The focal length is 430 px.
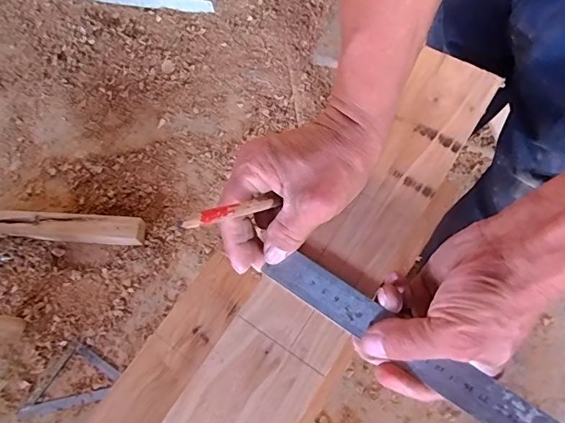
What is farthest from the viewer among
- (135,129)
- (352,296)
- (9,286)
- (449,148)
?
(135,129)

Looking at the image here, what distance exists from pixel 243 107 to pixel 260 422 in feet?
3.69

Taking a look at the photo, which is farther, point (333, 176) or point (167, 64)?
point (167, 64)

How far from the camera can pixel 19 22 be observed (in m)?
1.44

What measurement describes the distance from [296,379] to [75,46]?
1463 millimetres

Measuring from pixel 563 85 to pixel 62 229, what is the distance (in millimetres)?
1092

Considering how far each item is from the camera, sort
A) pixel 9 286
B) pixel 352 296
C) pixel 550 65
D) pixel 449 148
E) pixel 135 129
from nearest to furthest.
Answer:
pixel 352 296
pixel 449 148
pixel 550 65
pixel 9 286
pixel 135 129

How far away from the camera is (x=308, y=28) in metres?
1.36

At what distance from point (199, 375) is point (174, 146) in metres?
1.04

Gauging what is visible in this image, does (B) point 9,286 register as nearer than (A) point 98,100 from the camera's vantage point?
Yes

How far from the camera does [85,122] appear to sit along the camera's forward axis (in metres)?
1.29

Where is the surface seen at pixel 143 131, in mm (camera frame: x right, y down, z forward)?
(-423, -243, 1291)

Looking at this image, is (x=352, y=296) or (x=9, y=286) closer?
(x=352, y=296)

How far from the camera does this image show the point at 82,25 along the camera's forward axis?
4.659 feet

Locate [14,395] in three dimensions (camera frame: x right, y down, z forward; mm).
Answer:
(-624, 429, 983)

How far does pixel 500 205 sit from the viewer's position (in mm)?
652

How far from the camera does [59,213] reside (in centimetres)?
111.4

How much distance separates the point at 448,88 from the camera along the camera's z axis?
0.39 m

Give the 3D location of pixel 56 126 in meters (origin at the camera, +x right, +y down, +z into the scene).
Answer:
(-0.693, -0.261, 1.293)

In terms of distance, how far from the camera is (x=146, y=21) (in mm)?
1407

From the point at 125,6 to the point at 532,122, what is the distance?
1.36 meters

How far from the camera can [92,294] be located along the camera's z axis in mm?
1079

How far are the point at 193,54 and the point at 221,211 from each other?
48.81 inches
